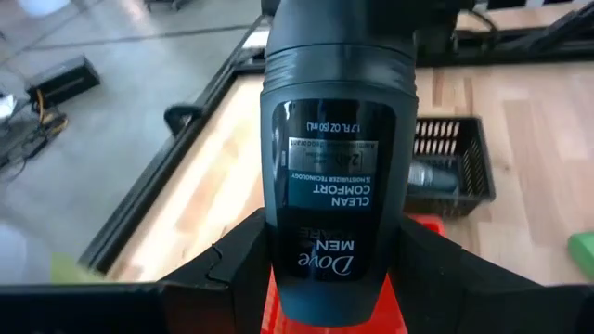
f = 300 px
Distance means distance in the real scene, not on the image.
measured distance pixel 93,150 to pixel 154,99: 62 centimeters
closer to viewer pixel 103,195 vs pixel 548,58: pixel 548,58
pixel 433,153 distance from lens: 37 centimeters
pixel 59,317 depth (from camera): 4 centimeters
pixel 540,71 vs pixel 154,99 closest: pixel 540,71
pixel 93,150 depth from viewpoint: 223 centimeters
